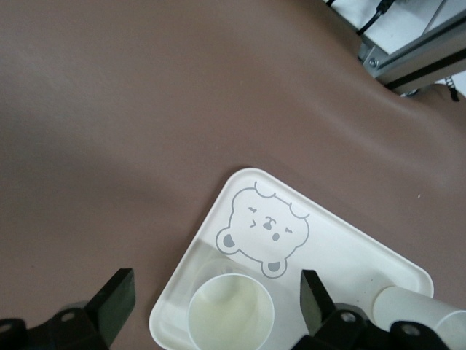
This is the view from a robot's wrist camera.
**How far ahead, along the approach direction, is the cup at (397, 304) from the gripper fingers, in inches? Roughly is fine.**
6 in

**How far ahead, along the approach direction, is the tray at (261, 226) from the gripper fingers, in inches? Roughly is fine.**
7 in

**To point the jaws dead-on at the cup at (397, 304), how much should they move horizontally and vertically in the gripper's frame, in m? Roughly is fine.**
0.20 m to the right, 0.10 m down

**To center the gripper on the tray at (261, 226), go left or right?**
Right

